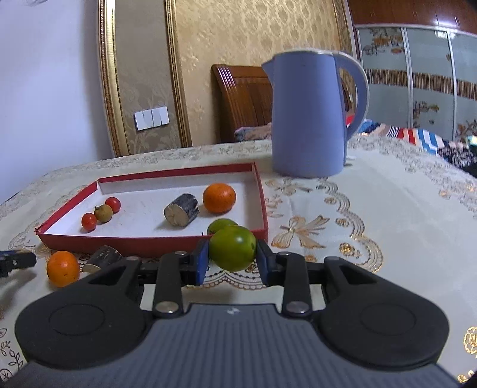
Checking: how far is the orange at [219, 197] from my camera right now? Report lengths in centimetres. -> Roughly 28.7 cm.
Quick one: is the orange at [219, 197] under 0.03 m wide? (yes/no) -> no
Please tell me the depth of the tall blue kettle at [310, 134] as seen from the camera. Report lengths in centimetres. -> The depth is 36.3 cm.
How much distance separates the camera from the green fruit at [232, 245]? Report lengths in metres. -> It's 0.130 m away.
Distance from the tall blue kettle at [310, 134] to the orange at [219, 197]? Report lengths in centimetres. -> Just about 20.1 cm.
